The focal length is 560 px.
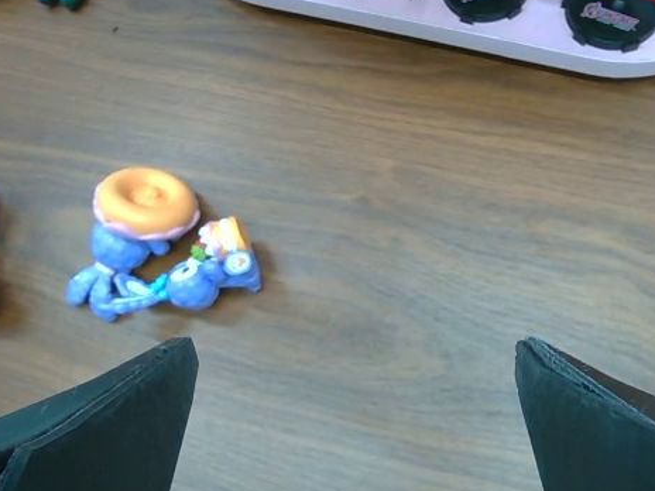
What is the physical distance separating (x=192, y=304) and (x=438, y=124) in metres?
0.189

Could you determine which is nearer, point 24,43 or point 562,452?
point 562,452

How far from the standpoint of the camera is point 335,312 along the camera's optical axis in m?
0.334

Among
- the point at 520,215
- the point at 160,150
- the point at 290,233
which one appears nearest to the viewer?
the point at 520,215

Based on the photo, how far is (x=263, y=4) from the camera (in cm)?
39.1

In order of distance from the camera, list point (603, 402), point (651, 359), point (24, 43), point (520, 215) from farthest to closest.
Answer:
point (24, 43) → point (520, 215) → point (651, 359) → point (603, 402)

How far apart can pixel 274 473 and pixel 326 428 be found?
0.039 metres

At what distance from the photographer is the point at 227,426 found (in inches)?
12.82

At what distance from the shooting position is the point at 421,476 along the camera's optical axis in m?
0.297

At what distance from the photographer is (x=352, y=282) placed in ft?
1.106

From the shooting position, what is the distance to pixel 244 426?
0.324 metres

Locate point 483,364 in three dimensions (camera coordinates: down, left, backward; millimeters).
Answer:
(68, -89, -308)

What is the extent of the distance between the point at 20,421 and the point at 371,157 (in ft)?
0.962

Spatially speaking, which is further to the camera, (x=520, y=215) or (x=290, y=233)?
(x=290, y=233)

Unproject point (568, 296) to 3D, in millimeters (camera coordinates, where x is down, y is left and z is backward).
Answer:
(30, -138, -311)

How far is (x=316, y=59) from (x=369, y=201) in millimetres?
111

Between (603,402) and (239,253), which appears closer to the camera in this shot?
(603,402)

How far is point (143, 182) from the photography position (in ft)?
1.158

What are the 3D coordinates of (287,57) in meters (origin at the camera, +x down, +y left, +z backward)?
(-0.130, 0.027, -0.394)

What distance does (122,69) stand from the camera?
0.418 m

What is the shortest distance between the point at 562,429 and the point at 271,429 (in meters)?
0.237

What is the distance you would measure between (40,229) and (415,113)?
266 mm

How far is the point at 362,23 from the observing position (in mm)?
371
